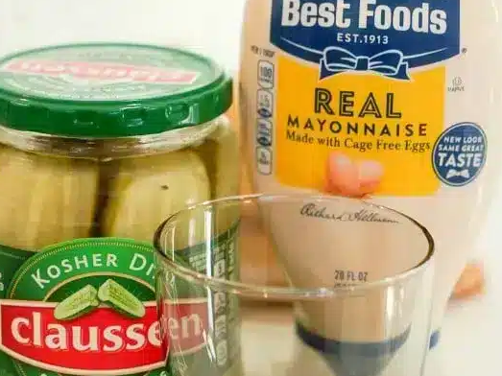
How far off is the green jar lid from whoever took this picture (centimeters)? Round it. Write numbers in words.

fifty-eight centimetres

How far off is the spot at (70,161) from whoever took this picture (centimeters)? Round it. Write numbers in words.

fifty-seven centimetres

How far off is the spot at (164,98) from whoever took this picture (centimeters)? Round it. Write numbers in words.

fifty-seven centimetres

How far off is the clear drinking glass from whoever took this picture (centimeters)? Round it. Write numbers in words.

fifty-seven centimetres

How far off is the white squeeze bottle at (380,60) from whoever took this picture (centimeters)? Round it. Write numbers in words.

sixty centimetres

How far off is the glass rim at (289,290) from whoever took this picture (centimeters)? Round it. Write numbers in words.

fifty-one centimetres

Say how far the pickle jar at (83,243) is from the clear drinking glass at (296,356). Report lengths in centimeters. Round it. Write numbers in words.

eight centimetres

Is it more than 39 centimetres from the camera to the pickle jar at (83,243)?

yes

